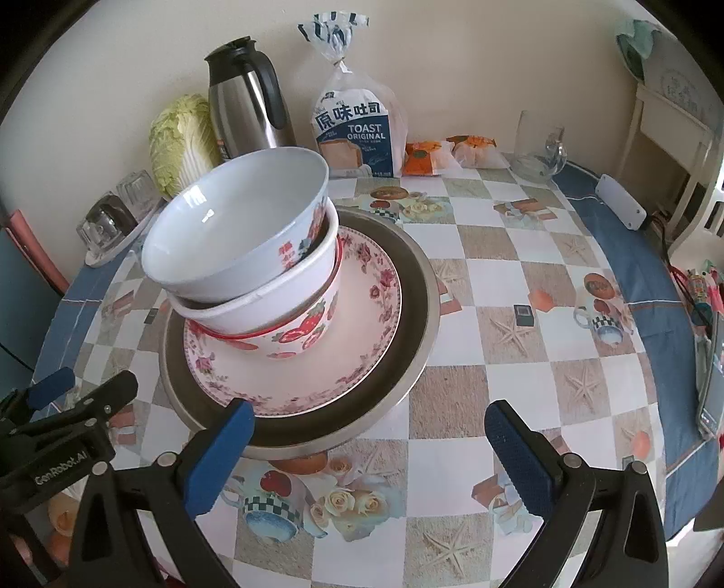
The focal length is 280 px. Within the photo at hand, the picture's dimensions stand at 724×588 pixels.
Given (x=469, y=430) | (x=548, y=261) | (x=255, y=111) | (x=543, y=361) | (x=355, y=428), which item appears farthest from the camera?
(x=255, y=111)

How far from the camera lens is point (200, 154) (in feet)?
1.129

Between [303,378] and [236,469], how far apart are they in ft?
0.337

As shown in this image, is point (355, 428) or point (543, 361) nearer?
point (355, 428)

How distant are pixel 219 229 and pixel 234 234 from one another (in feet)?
0.045

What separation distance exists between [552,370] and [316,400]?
0.203 m

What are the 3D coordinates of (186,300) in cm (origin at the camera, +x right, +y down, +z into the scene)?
(-9.4, -1.0, 12.2)

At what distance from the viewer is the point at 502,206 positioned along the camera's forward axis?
1.096 feet

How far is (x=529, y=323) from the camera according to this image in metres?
0.235

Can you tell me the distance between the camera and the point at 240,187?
0.160 metres

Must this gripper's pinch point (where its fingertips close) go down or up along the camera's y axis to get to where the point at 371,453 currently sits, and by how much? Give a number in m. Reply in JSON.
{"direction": "down", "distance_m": 0.064}

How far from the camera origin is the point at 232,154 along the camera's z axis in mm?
337

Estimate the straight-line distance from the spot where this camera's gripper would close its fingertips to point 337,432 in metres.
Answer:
0.034

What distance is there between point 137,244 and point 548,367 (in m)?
0.668

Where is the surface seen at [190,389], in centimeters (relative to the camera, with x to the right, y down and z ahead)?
(-12.7, 5.1, 16.6)

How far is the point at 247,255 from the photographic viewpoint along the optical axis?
3.79 inches

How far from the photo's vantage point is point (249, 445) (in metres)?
0.141

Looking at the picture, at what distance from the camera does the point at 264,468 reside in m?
0.187

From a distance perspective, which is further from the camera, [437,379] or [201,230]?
[437,379]

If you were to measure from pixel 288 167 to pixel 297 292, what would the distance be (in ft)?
0.276

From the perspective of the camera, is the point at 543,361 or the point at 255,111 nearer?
the point at 543,361

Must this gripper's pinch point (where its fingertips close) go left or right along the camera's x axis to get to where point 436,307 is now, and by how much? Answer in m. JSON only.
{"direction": "right", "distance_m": 0.046}

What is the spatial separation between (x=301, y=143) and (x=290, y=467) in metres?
0.550

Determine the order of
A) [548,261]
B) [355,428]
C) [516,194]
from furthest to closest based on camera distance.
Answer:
1. [516,194]
2. [548,261]
3. [355,428]

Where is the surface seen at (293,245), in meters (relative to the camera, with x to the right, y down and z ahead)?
(-0.032, -0.031, 0.113)

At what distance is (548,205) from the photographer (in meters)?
0.334

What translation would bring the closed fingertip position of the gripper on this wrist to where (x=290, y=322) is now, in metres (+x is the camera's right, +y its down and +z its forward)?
(-0.042, -0.034, 0.015)
